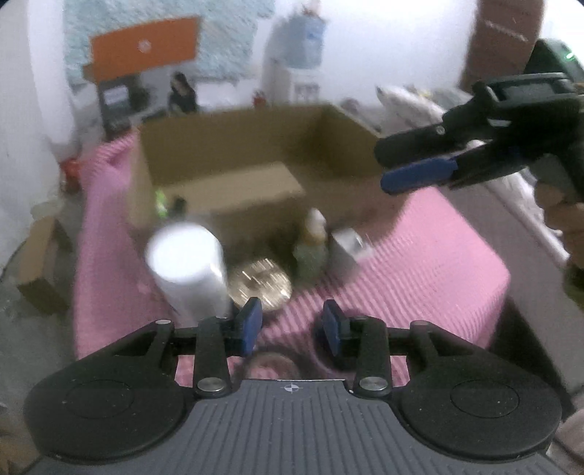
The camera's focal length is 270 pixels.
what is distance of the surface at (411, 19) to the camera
153.5 centimeters

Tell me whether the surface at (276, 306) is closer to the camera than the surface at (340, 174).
Yes

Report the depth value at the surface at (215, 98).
153.2 centimeters

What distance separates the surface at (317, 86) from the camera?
155.9 centimeters

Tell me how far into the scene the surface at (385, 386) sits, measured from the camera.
6.1 centimeters

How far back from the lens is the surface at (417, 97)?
68.7 centimeters

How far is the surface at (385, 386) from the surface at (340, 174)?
38.8 centimeters

